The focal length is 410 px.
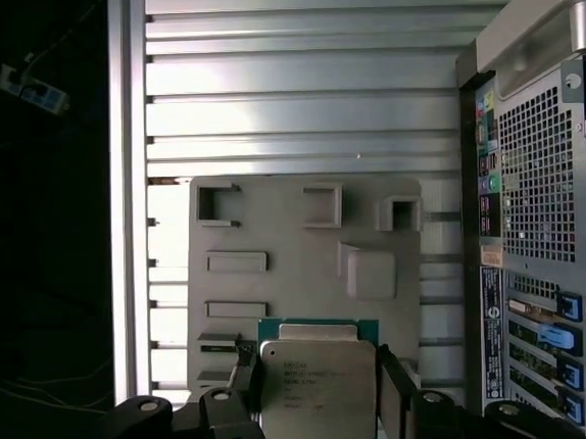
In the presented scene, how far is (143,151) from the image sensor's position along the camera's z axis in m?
0.391

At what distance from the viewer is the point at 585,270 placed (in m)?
0.231

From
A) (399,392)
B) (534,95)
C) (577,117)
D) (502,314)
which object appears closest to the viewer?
(399,392)

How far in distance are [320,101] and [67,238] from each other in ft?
3.634

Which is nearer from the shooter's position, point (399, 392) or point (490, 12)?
point (399, 392)

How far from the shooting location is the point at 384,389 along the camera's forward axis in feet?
0.456

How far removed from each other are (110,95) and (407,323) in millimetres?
359

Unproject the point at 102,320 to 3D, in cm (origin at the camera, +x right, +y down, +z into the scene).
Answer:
(-58.3, 30.8, 122.0)

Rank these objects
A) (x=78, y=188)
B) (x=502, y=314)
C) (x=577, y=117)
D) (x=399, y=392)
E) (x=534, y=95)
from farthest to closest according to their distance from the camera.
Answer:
(x=78, y=188)
(x=502, y=314)
(x=534, y=95)
(x=577, y=117)
(x=399, y=392)

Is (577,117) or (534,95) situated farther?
(534,95)

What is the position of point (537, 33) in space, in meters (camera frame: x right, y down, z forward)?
(0.156, -0.119, 0.259)

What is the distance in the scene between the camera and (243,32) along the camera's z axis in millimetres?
391

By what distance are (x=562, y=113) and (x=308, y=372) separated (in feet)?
0.738

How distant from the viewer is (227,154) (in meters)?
0.390

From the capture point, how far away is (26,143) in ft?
4.005

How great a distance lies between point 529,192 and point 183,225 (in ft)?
0.963

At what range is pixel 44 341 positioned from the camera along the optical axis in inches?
48.11

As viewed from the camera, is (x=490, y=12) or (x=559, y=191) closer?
(x=559, y=191)

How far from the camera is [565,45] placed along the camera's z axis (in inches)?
9.49

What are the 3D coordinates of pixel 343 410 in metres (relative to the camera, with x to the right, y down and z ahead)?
(0.019, 0.070, 0.147)

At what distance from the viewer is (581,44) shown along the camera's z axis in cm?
22.6

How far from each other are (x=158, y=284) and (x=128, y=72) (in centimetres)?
21.0

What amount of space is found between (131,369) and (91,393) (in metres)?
1.034
